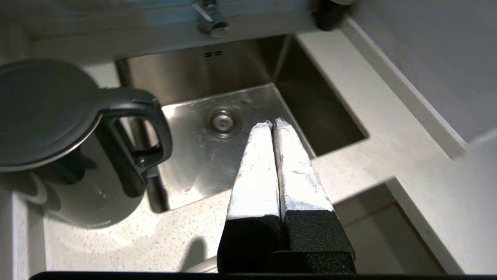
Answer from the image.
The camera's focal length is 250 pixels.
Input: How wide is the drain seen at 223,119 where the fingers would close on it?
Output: The drain seen at 223,119: about 9.9 cm.
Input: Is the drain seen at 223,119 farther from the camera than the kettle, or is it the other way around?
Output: The drain is farther.
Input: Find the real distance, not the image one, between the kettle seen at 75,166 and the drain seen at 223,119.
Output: Around 58.1 cm, point to point.
